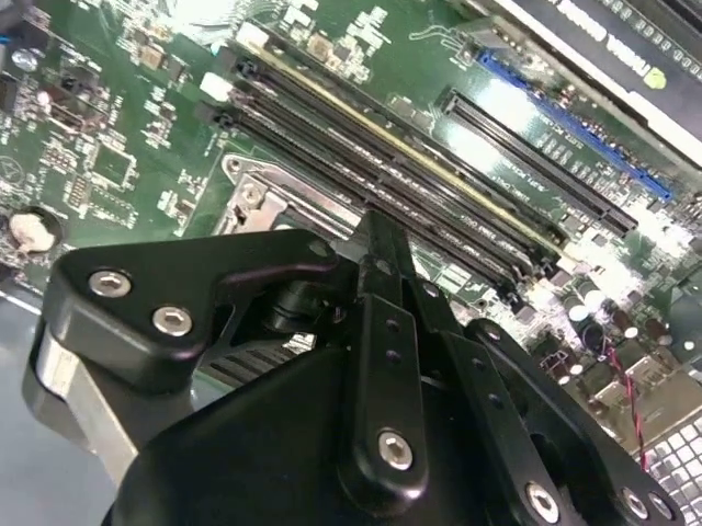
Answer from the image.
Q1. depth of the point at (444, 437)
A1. 81mm.

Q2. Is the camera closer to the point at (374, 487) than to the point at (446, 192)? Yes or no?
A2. Yes.

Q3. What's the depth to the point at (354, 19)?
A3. 155mm.

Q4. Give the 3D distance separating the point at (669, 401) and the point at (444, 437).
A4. 166mm.

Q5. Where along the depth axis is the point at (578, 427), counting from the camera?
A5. 96mm.

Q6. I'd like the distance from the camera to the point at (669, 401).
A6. 189mm.

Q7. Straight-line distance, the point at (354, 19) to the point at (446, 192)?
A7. 75mm.

